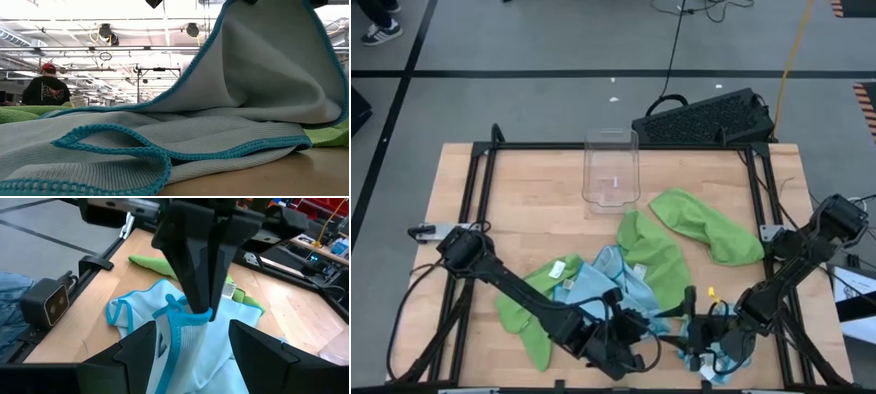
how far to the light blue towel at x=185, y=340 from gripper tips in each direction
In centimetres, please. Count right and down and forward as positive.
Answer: -0.4, 0.8, -0.2
